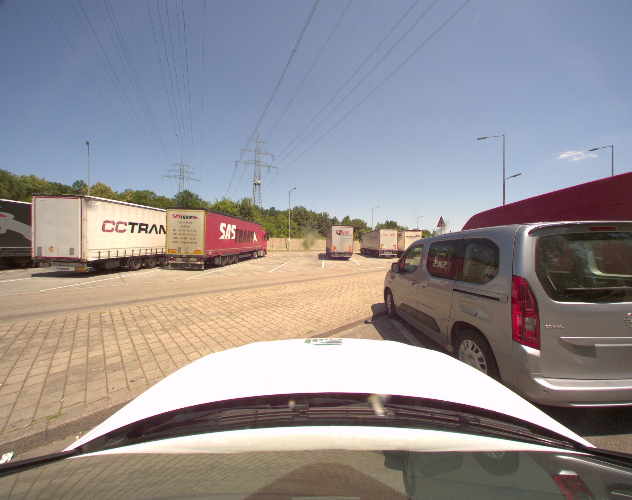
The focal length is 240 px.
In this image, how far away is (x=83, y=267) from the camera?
11796 mm

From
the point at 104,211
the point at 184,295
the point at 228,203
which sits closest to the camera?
the point at 184,295

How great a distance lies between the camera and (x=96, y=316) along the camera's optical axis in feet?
15.8

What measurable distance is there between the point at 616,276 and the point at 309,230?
5545cm

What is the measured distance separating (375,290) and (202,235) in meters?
11.6

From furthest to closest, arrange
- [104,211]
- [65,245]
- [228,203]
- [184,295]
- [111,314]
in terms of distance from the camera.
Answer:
[228,203], [104,211], [65,245], [184,295], [111,314]

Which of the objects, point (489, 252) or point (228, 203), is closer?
point (489, 252)

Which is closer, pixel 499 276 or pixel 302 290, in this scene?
pixel 499 276

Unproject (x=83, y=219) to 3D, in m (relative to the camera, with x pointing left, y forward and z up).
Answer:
(11.42, 11.41, 1.39)

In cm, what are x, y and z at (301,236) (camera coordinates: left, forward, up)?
(441, 5347, 278)

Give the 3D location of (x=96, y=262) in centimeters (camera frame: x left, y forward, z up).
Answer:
(1194, 1259, -74)

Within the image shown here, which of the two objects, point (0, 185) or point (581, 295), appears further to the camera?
point (0, 185)

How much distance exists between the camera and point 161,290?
28.7ft

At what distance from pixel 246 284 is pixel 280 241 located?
126ft

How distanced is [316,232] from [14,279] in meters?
49.5

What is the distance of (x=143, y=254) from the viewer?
15218mm

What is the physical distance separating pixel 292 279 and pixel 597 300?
33.8ft

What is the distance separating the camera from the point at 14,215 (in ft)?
44.7

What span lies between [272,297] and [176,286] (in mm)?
5427

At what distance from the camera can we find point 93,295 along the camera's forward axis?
785cm

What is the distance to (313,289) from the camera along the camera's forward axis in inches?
309

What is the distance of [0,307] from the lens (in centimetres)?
623

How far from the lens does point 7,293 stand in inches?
330
